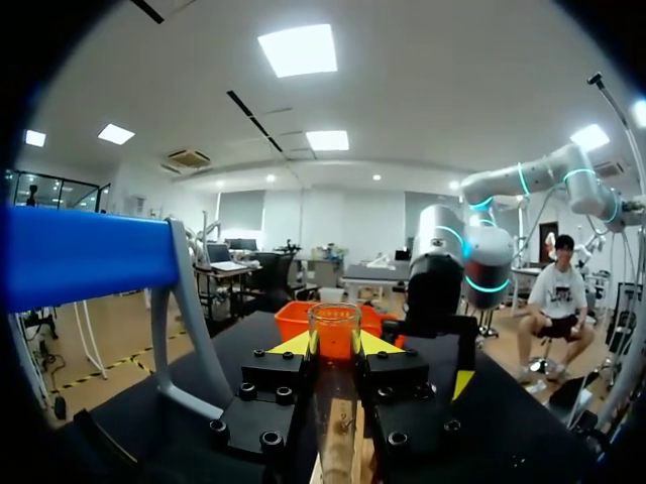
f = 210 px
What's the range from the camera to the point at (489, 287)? About 0.33 metres
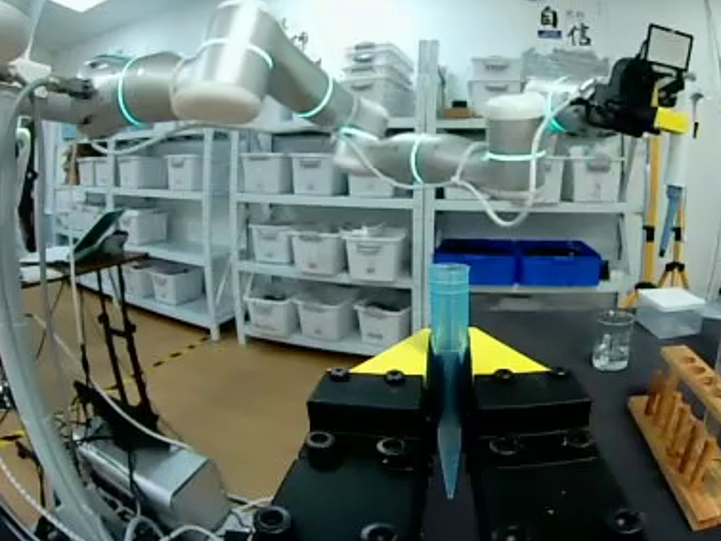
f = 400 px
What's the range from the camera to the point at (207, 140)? About 2.35 metres
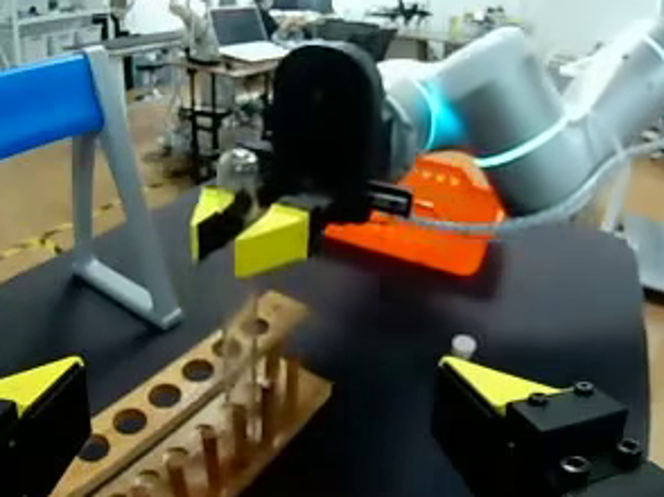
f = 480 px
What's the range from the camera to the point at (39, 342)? About 0.41 metres
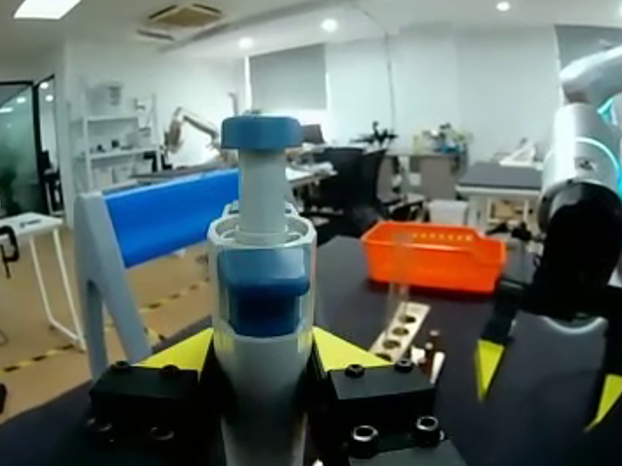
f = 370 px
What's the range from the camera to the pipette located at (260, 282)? About 0.07 metres
